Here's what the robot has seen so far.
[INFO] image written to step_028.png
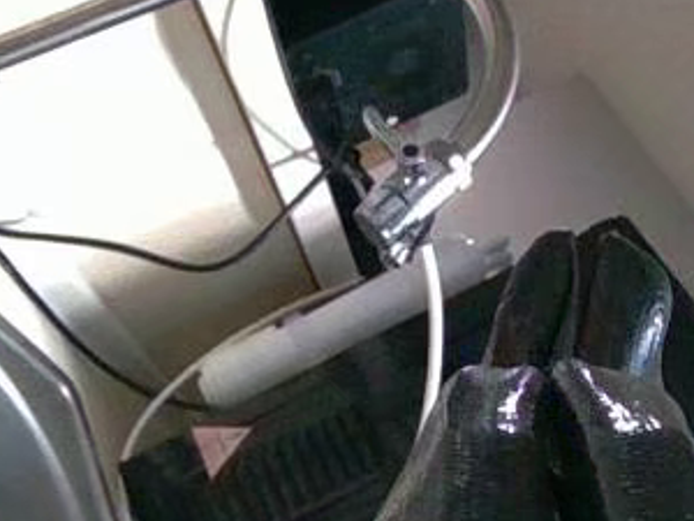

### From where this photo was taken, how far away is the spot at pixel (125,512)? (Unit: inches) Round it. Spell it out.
Twenty-six inches

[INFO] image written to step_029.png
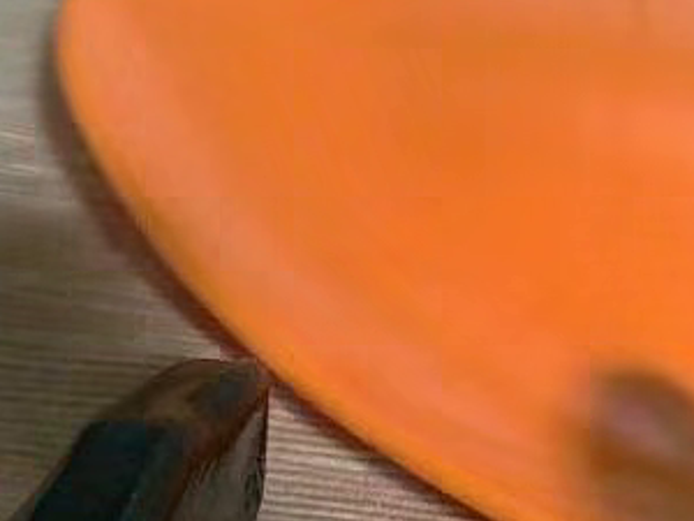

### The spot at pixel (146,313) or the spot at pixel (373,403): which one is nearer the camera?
The spot at pixel (373,403)

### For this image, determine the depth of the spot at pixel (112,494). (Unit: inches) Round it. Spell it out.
Three inches

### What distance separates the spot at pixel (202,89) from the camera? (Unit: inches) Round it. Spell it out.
Six inches

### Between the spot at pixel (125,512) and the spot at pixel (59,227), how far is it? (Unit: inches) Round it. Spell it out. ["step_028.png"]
Eight inches

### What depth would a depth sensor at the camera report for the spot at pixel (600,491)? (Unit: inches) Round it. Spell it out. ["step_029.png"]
Four inches

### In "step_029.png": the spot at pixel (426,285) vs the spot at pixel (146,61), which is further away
The spot at pixel (146,61)

